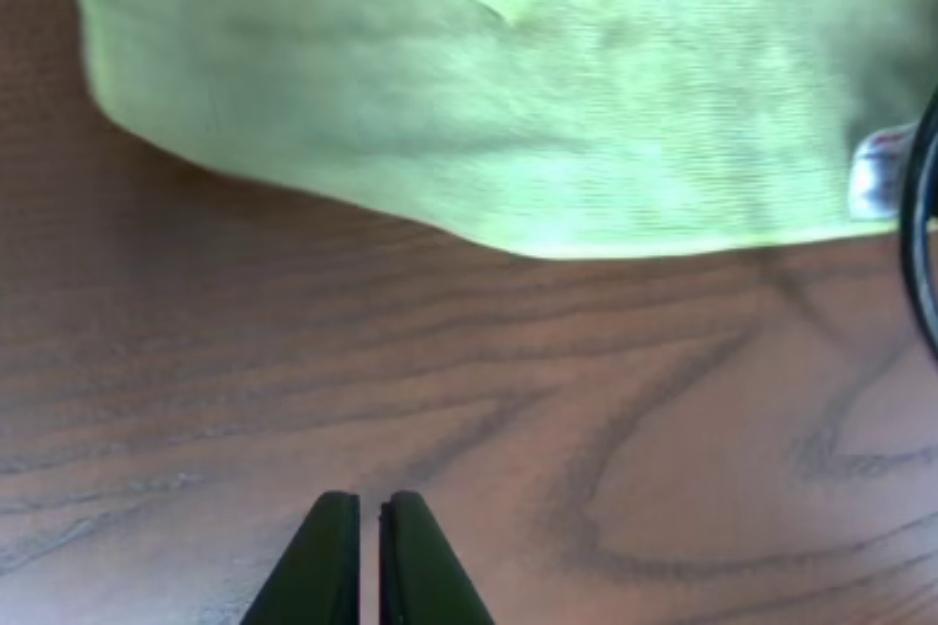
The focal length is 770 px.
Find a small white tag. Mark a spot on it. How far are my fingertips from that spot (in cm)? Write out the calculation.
Where the fingertips would meet: pixel (356, 528), depth ≈ 9.5 cm
Small white tag: pixel (882, 152), depth ≈ 26.4 cm
Forward = object depth − fingertip depth = 26.4 − 9.5 = 16.9 cm
Right of the fingertips ≈ 18.0 cm
Down from the fingertips ≈ -7.0 cm
Distance = √(forward² + right² + down²) = √(16.9² + 18.0² + (-7.0)²) = 25.7 cm
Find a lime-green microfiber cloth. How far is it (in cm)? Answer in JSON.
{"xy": [560, 41], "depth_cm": 23.4}
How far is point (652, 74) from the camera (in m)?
0.242
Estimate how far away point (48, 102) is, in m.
0.196
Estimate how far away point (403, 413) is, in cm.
21.3
